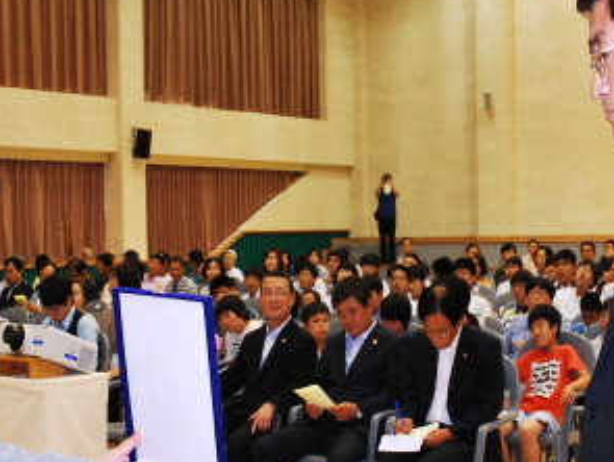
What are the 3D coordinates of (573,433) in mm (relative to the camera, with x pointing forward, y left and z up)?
(6310, -1555, -1186)

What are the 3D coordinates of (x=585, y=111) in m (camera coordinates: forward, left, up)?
(19.21, -4.83, 2.05)

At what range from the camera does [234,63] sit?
19850 millimetres

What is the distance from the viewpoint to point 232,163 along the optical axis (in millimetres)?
19890

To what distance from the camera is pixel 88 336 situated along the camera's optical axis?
760cm

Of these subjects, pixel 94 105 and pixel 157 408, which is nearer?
pixel 157 408

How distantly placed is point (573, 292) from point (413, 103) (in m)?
11.3

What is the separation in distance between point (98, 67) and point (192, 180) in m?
2.73

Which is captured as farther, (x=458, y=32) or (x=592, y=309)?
(x=458, y=32)

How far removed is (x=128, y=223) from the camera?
690 inches

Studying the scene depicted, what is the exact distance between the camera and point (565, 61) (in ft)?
64.0

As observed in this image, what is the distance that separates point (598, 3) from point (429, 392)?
13.4 ft

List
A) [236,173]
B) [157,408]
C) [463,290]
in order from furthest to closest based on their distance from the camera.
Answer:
[236,173]
[463,290]
[157,408]

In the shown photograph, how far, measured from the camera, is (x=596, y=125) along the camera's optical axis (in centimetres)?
1911

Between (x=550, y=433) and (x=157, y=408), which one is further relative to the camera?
(x=550, y=433)

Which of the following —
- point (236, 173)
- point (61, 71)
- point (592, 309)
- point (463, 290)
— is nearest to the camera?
point (463, 290)

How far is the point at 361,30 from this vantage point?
22.1 metres

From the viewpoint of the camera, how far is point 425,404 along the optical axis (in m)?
5.78

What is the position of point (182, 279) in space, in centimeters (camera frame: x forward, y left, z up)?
(1304, 150, -59)

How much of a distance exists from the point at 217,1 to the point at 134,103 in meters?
3.06

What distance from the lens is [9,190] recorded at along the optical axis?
16.2 m

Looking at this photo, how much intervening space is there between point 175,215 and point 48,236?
2.72 metres

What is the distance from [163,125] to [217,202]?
2099mm
